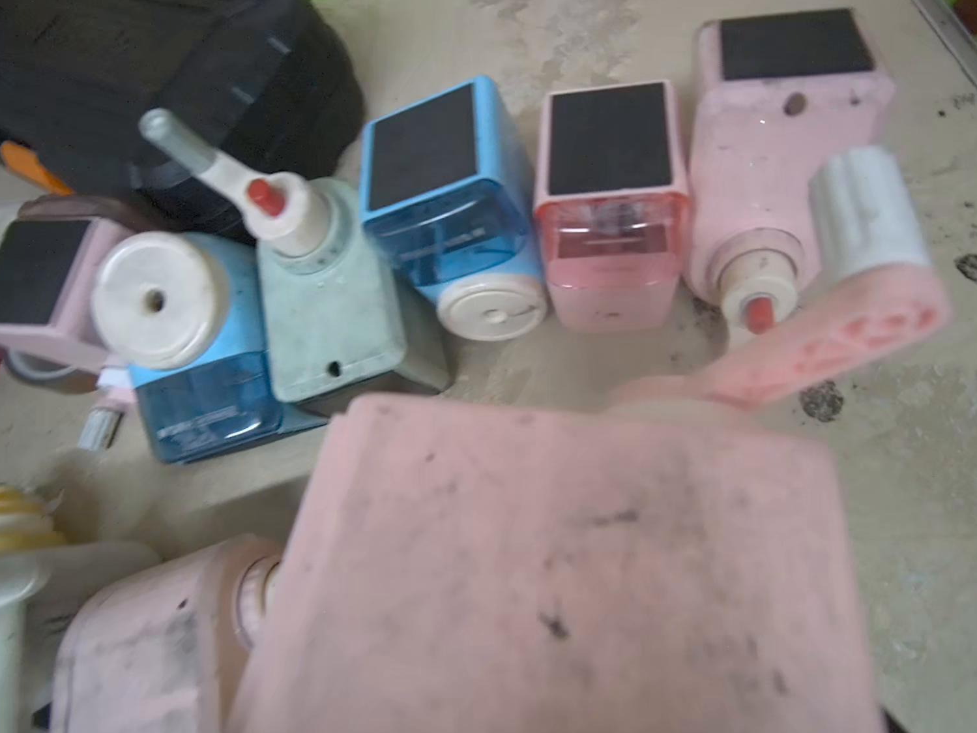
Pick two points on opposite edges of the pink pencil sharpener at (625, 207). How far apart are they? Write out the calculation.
True size ~ 5.2 cm
Edge pixels: (536, 217), (688, 200)
Size in the image = sqrt((688 - 536)**2 + (217 - 200)**2) = 153 px
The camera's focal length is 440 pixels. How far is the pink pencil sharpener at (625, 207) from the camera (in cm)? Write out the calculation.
Depth = focal length * true size / size in the image = 440 * 5.2 / 153 = 15.0 cm
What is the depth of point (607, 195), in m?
0.147
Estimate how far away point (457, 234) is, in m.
0.154
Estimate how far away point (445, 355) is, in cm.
22.5
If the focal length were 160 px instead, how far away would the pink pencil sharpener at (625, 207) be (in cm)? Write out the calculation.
Depth = focal length * true size / size in the image = 160 * 5.2 / 153 = 5.4 cm
